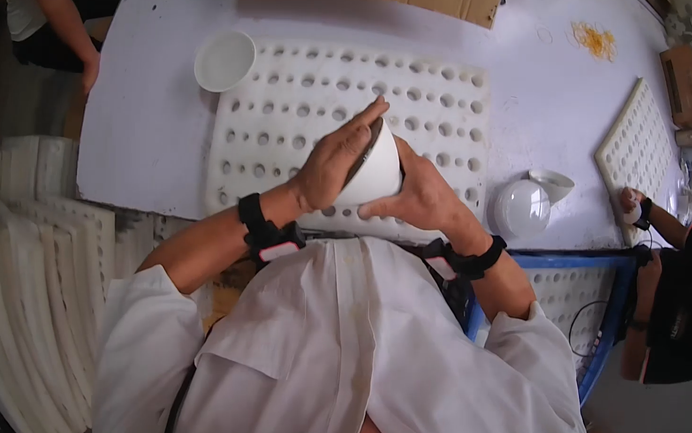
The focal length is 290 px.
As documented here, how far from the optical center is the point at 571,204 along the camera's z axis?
0.593 m

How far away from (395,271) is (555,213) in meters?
0.529

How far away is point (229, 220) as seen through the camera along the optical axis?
0.959 ft

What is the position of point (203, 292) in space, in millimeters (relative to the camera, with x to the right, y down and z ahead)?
(-639, 348, 1165)

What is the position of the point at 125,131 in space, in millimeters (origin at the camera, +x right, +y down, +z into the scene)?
(-528, -188, 522)

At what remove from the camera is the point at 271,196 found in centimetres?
29.2

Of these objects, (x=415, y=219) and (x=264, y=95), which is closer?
(x=415, y=219)

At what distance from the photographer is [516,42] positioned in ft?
1.778

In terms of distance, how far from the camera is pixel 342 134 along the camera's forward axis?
0.287 meters

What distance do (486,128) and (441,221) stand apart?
13.60 inches

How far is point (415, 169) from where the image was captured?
309 millimetres

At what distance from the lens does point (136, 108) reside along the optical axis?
51.6 centimetres

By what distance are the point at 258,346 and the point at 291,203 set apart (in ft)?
0.478

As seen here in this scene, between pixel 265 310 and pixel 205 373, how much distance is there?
102mm

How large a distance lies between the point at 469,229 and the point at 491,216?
0.322 meters

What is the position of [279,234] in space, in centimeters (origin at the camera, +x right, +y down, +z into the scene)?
(-8.0, 2.2, 34.8)

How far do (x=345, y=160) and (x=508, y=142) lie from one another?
490mm

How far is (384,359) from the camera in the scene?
0.206 metres

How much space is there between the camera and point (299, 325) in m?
0.241
